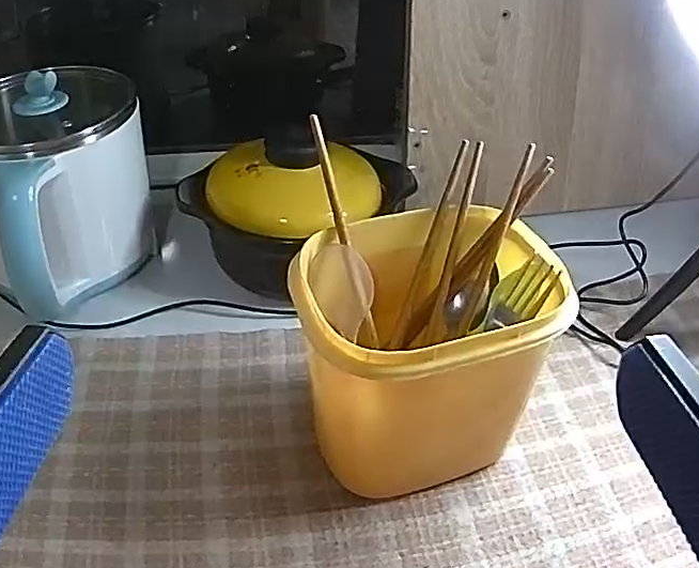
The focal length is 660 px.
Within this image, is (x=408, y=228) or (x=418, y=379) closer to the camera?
(x=418, y=379)

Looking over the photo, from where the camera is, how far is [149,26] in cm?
60.4

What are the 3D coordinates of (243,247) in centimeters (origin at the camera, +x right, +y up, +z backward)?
(-8.1, 2.7, -49.9)

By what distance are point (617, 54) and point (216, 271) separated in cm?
43.9

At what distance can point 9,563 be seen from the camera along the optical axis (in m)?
0.335

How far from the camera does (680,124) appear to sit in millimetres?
644

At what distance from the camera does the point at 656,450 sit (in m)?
0.093

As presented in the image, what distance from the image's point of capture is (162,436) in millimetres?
428

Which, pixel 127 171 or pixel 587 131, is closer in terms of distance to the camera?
pixel 127 171

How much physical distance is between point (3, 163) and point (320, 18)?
35.7 centimetres

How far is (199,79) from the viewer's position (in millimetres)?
652

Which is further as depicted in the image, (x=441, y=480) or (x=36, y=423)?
(x=441, y=480)

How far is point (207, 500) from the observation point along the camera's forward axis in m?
0.391

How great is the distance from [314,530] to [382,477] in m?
0.053

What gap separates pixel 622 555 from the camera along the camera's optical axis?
36.0 cm

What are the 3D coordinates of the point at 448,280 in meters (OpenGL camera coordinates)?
(0.060, 0.001, -0.401)

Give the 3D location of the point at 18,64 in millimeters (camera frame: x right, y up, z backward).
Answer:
(-349, 216, -601)

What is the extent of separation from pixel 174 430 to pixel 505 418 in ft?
0.709

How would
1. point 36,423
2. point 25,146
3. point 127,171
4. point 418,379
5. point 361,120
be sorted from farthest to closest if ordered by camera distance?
1. point 361,120
2. point 127,171
3. point 25,146
4. point 418,379
5. point 36,423

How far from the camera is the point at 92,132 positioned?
0.459 meters

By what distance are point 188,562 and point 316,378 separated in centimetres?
13.8

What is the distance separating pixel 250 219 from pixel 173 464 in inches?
7.63

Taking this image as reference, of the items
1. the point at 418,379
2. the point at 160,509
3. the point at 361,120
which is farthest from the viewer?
the point at 361,120
